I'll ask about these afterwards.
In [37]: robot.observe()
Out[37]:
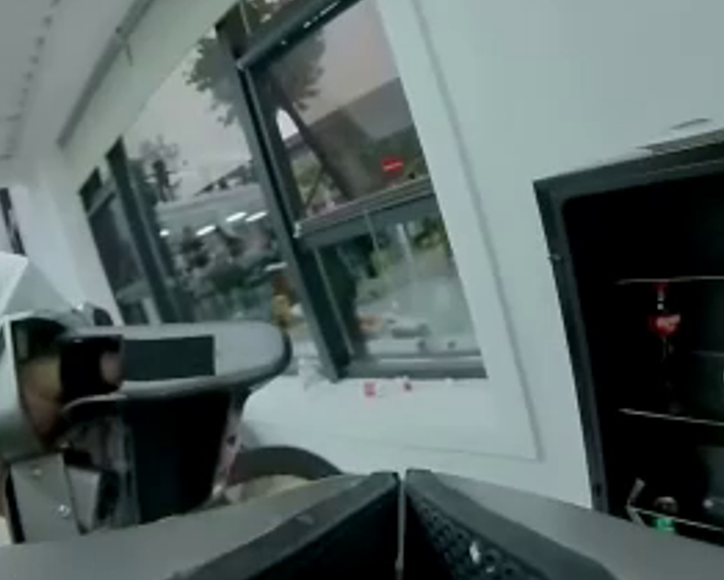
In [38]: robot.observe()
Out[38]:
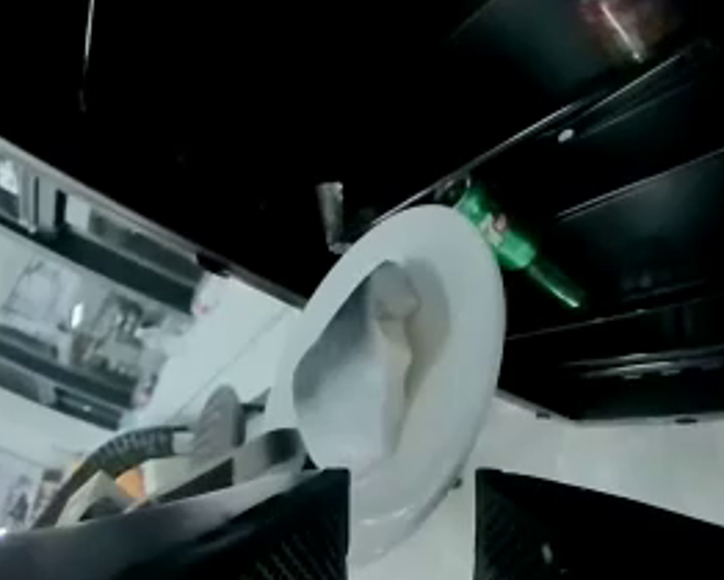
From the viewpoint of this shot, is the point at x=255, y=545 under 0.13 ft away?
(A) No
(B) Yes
A
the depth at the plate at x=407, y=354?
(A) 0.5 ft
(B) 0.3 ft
A
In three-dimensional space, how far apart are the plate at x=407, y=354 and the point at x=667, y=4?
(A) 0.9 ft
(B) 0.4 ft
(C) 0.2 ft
A
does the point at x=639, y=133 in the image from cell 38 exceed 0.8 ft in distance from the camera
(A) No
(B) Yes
B
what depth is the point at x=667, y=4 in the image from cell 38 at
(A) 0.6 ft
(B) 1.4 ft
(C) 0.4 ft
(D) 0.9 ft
A
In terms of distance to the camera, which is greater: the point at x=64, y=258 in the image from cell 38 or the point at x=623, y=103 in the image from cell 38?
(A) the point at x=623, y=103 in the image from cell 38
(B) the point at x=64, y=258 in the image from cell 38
B
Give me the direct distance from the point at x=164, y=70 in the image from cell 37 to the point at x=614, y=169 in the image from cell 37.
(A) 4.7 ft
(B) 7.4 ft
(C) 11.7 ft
B
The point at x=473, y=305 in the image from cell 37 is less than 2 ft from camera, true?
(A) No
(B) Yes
A
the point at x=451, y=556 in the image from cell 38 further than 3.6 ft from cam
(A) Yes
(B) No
B
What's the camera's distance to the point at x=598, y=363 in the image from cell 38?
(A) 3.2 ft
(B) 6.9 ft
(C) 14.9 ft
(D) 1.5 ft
D
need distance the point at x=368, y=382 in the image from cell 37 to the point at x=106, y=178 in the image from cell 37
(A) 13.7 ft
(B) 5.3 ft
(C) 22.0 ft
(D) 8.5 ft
D
